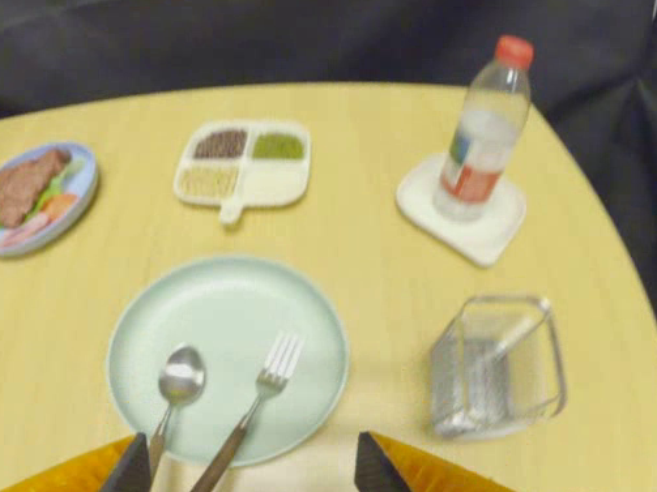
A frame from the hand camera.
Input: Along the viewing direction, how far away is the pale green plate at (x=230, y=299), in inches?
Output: It's roughly 14.4 in from the lens.
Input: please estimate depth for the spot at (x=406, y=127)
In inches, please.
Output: The depth is 22.5 in.
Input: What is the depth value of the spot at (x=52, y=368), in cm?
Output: That's 30.8 cm.
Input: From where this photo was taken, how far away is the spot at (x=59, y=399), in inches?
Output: That's 11.4 in.
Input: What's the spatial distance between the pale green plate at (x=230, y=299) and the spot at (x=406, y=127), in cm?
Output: It's about 38.0 cm.
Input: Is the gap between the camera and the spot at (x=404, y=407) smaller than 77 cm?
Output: yes
